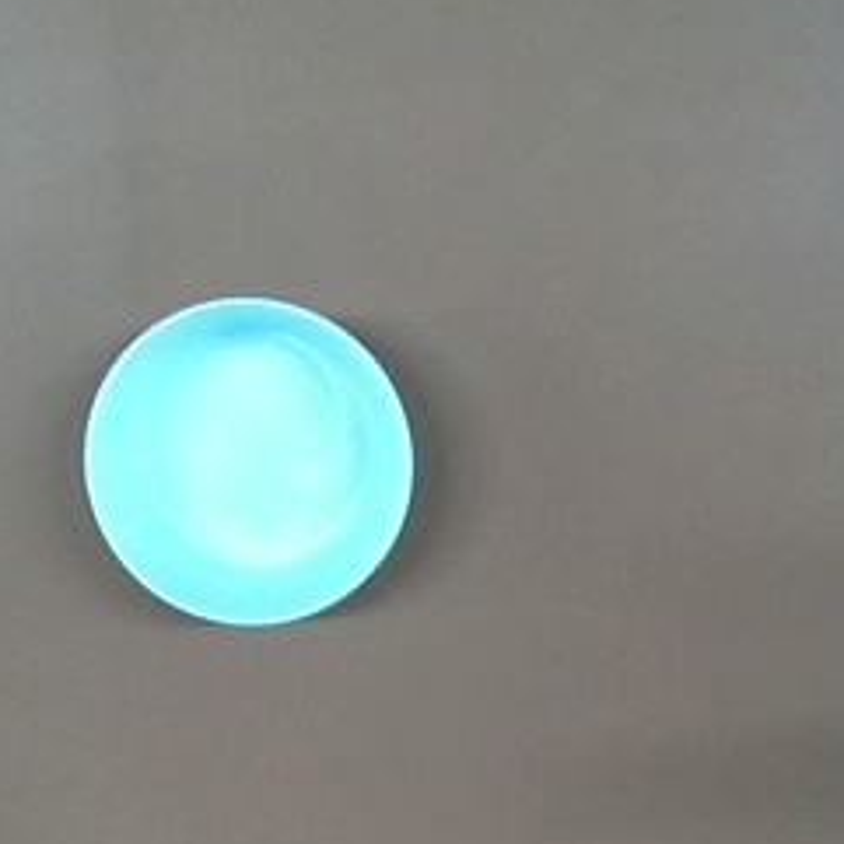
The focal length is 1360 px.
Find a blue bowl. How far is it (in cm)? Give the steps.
Pixel: (250, 460)
Edge pixels: (82, 462), (414, 462)
Size in the image = 414 − 82 = 332 px
Real size ≈ 12.4 cm
Depth = focal length × real size / size in the image = 1360 × 12.4 / 332 = 50.8 cm
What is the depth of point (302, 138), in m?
0.509
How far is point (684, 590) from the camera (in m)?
0.552
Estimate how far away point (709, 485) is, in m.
0.541
